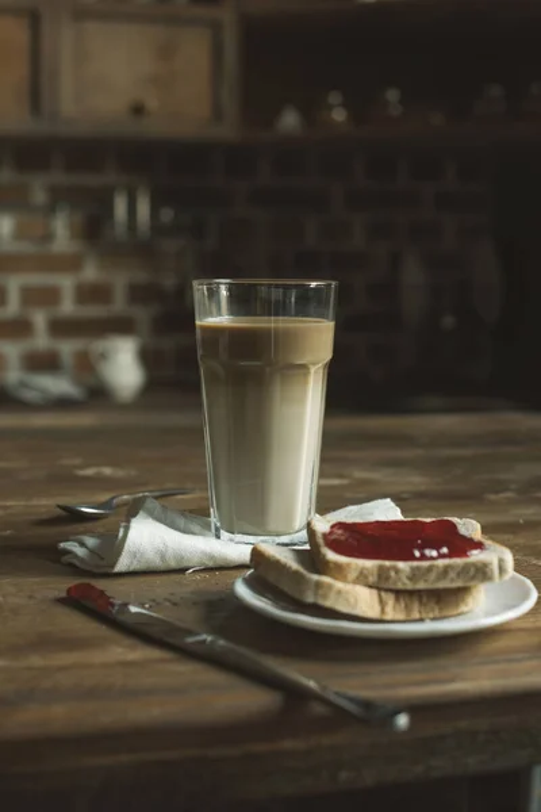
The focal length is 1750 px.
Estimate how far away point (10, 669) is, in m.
0.880
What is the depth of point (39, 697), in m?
0.846
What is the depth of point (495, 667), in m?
0.883
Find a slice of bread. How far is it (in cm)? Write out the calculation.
Position in the image: (355, 596)
Opposite edges: (252, 563), (471, 609)
Span in the image = sqrt((471 - 252)^2 + (609 - 563)^2) = 224 px
Real span: about 11.6 cm
Depth = focal length * real span / span in the image = 1750 * 11.6 / 224 = 90.6 cm
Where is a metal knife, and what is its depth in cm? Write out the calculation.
Position in the image: (229, 657)
Opposite edges: (66, 592), (407, 727)
Span in the image = sqrt((407 - 66)^2 + (727 - 592)^2) = 367 px
Real span: about 18.6 cm
Depth = focal length * real span / span in the image = 1750 * 18.6 / 367 = 88.7 cm
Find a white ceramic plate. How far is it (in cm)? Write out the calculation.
Position in the image: (352, 627)
Opposite edges: (236, 594), (528, 611)
Span in the image = sqrt((528 - 236)^2 + (611 - 594)^2) = 292 px
Real span: about 15.4 cm
Depth = focal length * real span / span in the image = 1750 * 15.4 / 292 = 92.3 cm
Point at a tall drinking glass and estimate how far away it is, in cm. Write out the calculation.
Position in the image: (264, 398)
Opposite edges: (261, 533), (267, 282)
Span in the image = sqrt((267 - 261)^2 + (533 - 282)^2) = 251 px
Real span: about 16.2 cm
Depth = focal length * real span / span in the image = 1750 * 16.2 / 251 = 112.9 cm
